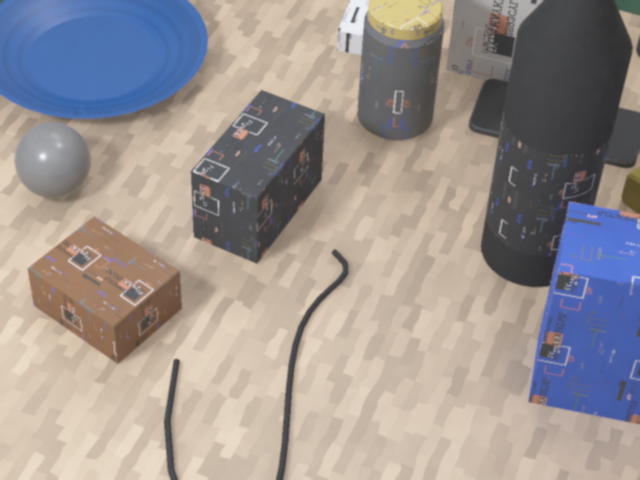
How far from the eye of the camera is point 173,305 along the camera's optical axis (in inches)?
46.22

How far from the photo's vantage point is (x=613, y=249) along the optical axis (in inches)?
40.79

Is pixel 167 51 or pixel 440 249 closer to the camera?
pixel 440 249

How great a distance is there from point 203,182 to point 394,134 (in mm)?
223

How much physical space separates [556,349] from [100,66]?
0.562 metres

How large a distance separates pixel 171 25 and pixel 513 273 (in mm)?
451

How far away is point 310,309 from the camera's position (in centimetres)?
118.7

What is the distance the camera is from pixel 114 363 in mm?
1148

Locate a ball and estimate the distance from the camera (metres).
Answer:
(52, 160), 1.225 metres

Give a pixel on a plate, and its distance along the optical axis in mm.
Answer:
[97,54], 1405 mm

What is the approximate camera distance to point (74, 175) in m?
1.238

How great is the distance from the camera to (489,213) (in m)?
1.206

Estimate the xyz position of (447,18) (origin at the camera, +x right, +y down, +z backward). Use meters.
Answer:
(0.132, -0.228, -1.470)

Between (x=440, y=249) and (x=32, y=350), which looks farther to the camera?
(x=440, y=249)

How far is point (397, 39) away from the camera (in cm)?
125.3

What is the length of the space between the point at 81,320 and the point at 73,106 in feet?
0.914

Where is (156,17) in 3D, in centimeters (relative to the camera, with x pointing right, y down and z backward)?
(-16.5, -22.5, -143.9)

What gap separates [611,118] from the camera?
1100mm

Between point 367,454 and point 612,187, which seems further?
point 612,187
